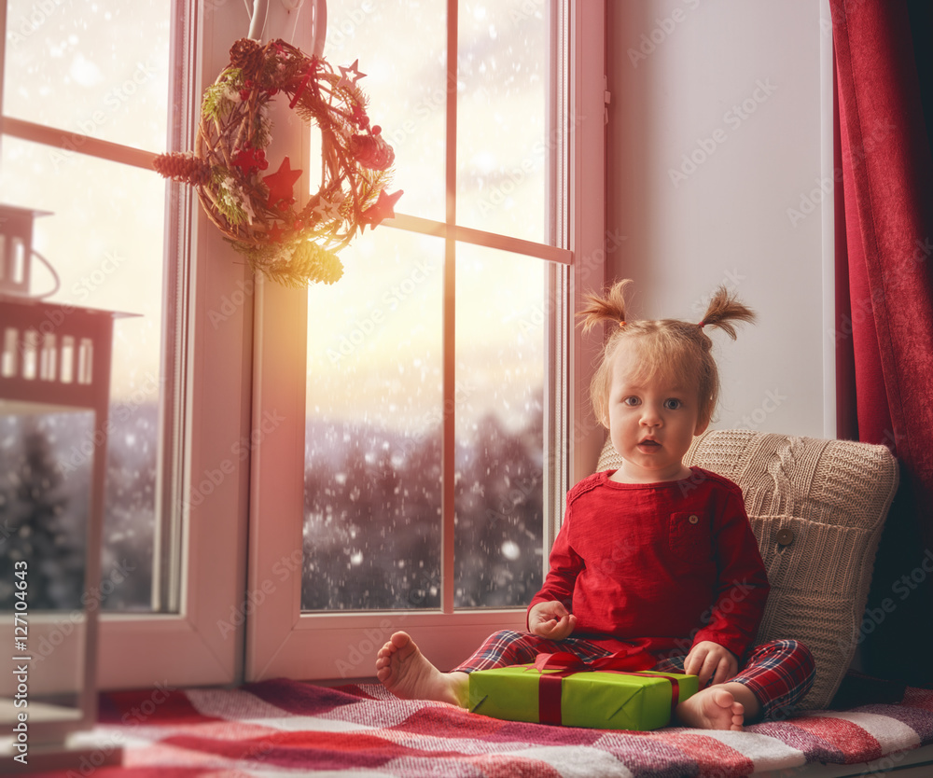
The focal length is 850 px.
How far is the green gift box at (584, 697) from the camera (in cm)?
97.6
